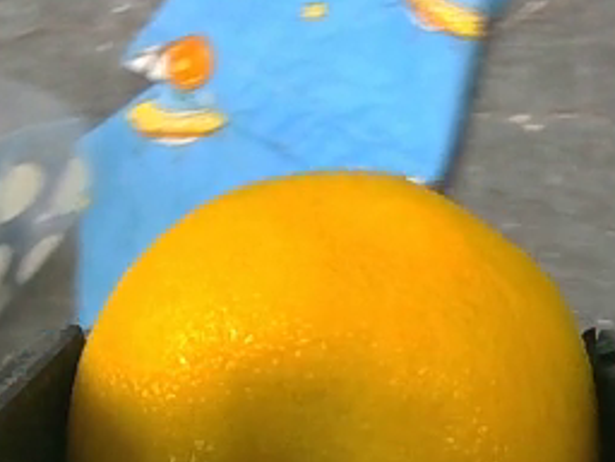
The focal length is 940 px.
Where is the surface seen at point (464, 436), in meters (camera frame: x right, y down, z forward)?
(0.019, 0.025, 0.112)

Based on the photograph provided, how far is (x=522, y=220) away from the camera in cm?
41.4

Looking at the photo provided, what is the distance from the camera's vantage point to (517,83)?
436 mm

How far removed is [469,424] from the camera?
0.113 m

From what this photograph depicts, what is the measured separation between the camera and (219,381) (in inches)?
4.52

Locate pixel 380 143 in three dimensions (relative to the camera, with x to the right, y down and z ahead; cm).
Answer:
(3.4, -4.0, 43.4)

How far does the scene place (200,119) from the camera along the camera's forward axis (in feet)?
1.571

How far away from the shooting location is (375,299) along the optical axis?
0.116 m

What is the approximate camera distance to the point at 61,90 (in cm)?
52.1

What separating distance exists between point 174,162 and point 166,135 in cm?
1.6

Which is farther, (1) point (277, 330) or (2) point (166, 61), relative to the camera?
(2) point (166, 61)

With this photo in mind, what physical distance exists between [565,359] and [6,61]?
1.572 ft

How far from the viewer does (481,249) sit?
0.126 m

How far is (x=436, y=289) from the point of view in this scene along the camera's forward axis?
4.64 inches

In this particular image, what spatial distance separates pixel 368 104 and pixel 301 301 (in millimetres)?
339

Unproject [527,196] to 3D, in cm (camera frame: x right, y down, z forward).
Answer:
(9.9, -1.6, 41.7)

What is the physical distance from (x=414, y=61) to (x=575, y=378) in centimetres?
33.3

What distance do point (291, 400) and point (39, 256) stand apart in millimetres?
384

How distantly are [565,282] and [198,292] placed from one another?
306 millimetres
